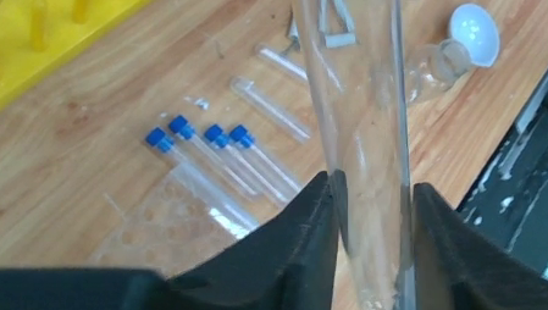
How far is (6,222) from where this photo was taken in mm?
357

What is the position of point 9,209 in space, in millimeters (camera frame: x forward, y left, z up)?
(359, 158, -32)

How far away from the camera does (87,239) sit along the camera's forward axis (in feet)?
1.22

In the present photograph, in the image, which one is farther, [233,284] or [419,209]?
[419,209]

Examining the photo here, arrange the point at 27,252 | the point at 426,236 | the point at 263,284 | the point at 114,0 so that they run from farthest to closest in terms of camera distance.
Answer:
the point at 114,0 → the point at 27,252 → the point at 426,236 → the point at 263,284

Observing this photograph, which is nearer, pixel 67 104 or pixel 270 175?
pixel 67 104

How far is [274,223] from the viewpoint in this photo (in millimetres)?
107

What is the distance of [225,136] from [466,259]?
329mm

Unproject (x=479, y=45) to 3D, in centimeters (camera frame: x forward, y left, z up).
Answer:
(49.6, -20.4, 10.9)

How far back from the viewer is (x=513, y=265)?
0.265 ft

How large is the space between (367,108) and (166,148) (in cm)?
29.9

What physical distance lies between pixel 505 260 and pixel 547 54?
1.869 feet

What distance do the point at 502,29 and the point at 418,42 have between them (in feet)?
0.40

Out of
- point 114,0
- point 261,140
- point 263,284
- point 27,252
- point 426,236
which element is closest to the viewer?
point 263,284

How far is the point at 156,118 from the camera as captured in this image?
0.40m

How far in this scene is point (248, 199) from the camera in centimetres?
40.8

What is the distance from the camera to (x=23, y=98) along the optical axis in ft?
1.22

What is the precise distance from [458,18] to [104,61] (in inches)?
12.63

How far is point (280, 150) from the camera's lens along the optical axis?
0.43 metres

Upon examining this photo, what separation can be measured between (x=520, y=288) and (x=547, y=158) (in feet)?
1.74

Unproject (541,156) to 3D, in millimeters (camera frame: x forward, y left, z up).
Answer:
(530, -288, -3)

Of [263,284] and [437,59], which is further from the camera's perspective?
[437,59]

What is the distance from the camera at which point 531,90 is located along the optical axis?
0.54 metres
